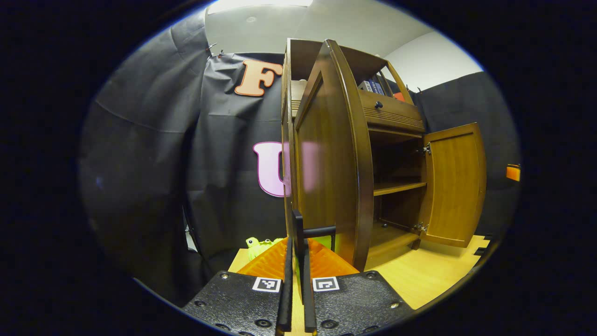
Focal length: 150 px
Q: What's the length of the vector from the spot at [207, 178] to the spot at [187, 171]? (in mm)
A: About 91 millimeters, straight-line.
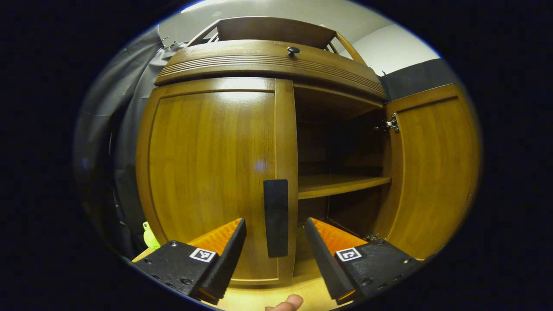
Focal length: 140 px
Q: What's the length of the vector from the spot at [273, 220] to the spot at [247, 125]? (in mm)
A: About 139 millimeters, straight-line.
